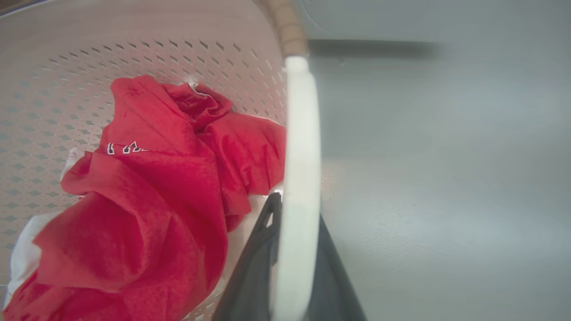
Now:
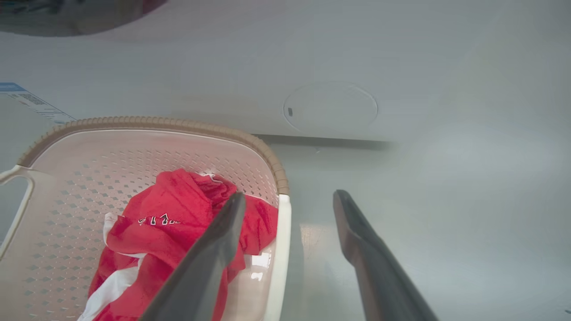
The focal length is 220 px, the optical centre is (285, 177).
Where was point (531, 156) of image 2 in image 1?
out of view
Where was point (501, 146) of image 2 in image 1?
out of view
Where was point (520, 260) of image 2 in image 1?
out of view
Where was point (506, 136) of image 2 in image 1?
out of view
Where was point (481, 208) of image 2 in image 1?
out of view
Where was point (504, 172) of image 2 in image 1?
out of view
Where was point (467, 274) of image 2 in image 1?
out of view
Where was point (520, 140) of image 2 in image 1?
out of view
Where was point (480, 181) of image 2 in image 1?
out of view
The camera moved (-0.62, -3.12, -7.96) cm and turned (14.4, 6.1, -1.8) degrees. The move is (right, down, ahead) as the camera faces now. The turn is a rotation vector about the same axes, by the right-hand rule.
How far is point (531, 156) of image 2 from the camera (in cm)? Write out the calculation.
In image 1: out of view, so can't triangulate
Depth by eye: about 24.8 cm
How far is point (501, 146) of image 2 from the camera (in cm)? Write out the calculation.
In image 1: out of view, so can't triangulate
Depth by eye: about 26.4 cm
